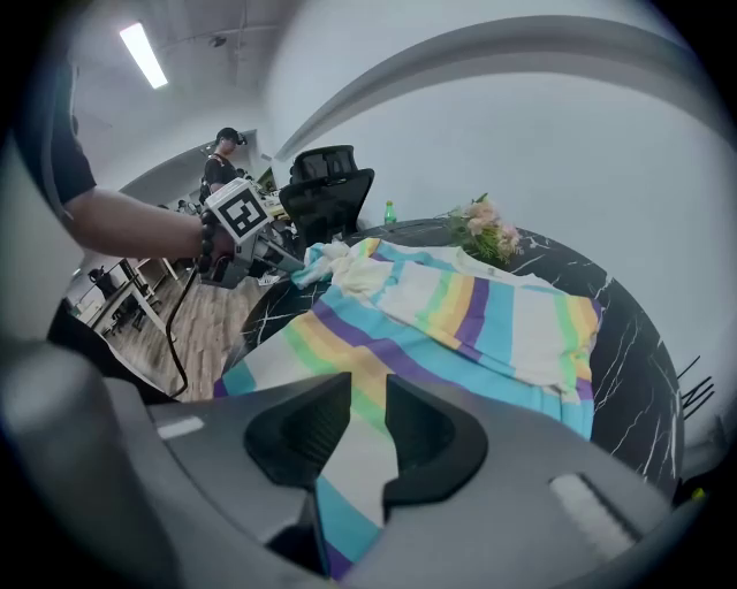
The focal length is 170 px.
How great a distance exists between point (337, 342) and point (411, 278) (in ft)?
0.461

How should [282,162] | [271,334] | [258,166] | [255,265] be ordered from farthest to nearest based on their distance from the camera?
[258,166] > [282,162] > [255,265] > [271,334]

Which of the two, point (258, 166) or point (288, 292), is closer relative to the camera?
point (288, 292)

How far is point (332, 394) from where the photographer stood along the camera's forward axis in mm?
87

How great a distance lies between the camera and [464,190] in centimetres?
72.6

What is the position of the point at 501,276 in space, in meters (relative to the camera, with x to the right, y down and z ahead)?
(0.212, -0.022, 0.250)

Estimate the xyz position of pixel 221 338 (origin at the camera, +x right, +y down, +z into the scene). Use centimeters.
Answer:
(-129.1, 41.9, 117.5)

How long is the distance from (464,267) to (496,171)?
65.9 centimetres

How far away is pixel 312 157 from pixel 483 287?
2.770ft

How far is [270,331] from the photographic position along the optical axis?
0.229 m

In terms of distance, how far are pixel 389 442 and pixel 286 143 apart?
9.984 ft

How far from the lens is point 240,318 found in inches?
53.51

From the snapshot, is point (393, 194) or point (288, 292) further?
point (393, 194)

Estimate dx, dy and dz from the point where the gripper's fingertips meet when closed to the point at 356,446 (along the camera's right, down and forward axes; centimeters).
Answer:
(-0.6, 7.3, 0.4)

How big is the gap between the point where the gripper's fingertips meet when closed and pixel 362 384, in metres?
0.057

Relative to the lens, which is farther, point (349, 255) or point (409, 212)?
point (409, 212)

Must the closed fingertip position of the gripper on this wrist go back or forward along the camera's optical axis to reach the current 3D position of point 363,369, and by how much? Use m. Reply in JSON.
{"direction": "forward", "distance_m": 0.054}

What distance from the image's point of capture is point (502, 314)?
18.7cm

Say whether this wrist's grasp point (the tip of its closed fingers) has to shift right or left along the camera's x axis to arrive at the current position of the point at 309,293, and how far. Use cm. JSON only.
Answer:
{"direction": "left", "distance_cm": 10.4}

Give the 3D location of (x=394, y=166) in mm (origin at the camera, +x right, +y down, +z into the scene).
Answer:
(135, -793, 973)

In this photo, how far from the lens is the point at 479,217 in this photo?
0.301m

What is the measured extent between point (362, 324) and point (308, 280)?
155mm

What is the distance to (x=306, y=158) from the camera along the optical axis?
2.111 feet

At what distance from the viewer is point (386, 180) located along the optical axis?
3.551 feet

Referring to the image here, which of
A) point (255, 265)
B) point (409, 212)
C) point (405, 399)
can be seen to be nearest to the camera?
point (405, 399)

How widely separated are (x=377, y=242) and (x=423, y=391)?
0.330 metres

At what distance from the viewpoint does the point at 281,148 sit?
6.771ft
